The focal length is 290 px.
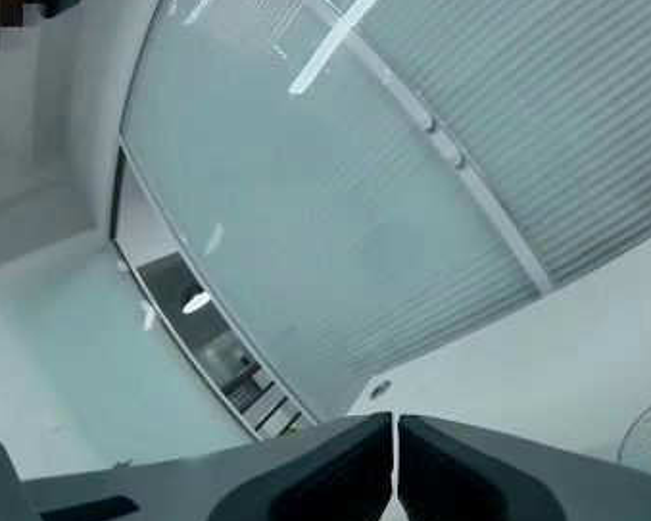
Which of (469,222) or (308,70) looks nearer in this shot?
(469,222)

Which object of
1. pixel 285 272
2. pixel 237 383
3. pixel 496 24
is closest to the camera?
pixel 496 24

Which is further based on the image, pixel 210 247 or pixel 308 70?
pixel 210 247

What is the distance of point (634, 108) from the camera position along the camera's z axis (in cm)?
30.4

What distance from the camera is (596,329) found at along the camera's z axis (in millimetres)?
274

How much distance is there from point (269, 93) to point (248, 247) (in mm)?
508

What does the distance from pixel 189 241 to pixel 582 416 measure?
139.0 centimetres

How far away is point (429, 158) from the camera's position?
0.596 m

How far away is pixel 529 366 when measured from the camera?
0.334m

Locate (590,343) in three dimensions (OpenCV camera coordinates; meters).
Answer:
(0.334, 0.108, 0.265)

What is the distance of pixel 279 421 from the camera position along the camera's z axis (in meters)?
2.271

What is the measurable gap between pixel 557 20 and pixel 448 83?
0.841ft

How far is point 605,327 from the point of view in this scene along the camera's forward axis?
0.855 feet

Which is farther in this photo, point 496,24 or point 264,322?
point 264,322

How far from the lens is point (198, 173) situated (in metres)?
1.086

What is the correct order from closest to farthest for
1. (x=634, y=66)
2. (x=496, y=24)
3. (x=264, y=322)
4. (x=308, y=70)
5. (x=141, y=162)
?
1. (x=634, y=66)
2. (x=496, y=24)
3. (x=308, y=70)
4. (x=264, y=322)
5. (x=141, y=162)

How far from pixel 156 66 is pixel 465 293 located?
1459 millimetres

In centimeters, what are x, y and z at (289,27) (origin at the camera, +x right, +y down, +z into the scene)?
(-12.8, -62.8, 69.0)

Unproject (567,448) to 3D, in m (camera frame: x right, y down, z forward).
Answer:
(0.220, 0.184, 0.183)

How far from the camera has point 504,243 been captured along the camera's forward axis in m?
0.549

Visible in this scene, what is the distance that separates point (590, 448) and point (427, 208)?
559 millimetres

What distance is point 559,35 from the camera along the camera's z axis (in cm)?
34.8

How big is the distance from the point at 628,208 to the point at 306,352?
1.060 meters
